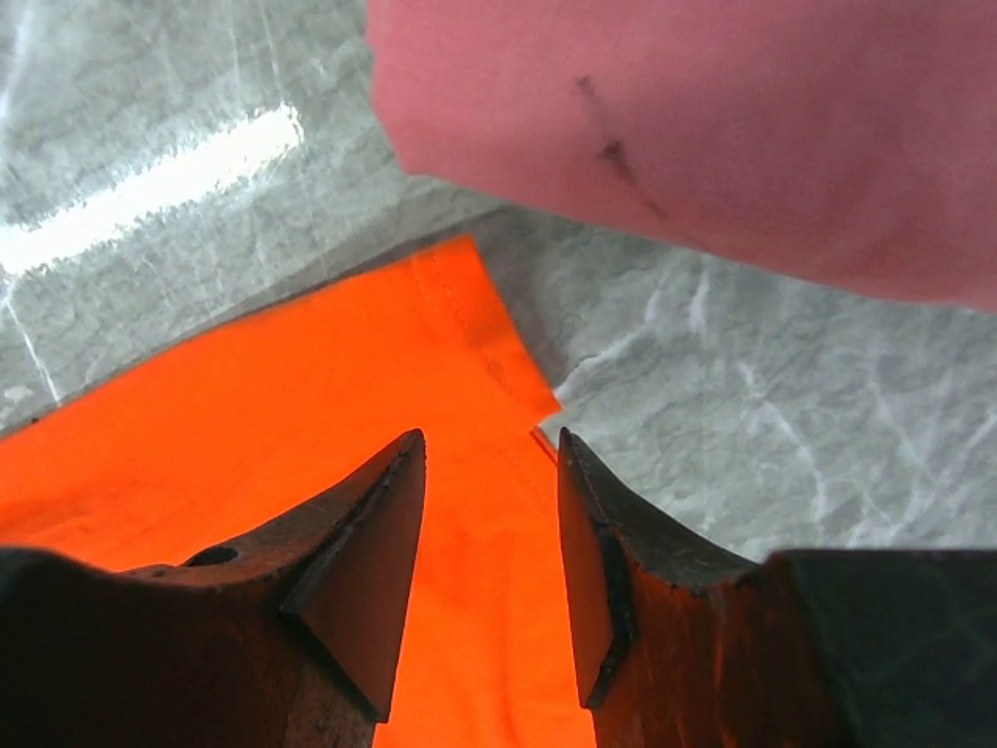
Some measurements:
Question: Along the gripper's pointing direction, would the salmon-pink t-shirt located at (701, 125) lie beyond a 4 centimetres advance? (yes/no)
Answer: No

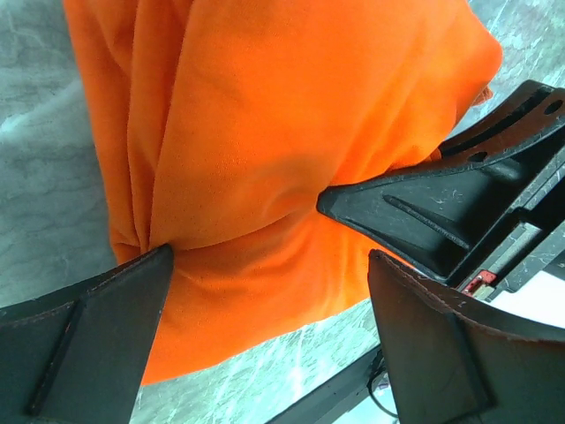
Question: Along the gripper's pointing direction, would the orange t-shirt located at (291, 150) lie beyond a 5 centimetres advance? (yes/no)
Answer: No

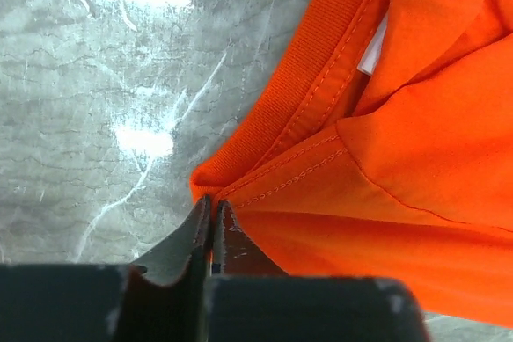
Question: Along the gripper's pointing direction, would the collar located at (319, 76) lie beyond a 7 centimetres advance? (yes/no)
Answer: No

